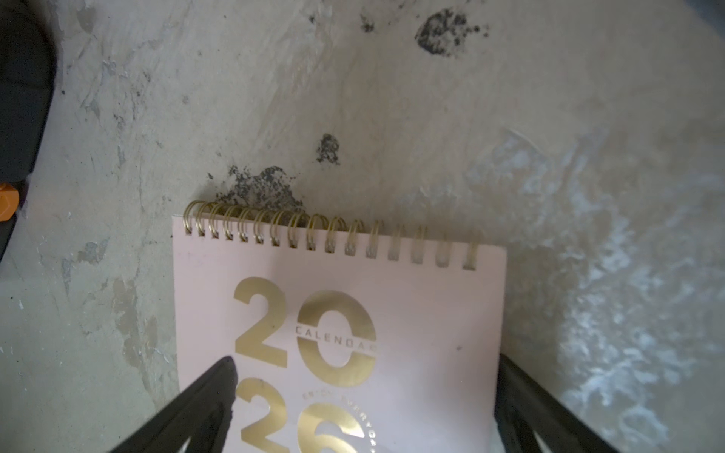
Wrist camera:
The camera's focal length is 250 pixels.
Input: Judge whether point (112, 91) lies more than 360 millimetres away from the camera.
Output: No.
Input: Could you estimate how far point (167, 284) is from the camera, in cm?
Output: 16 centimetres.
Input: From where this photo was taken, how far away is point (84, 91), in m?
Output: 0.17 metres.
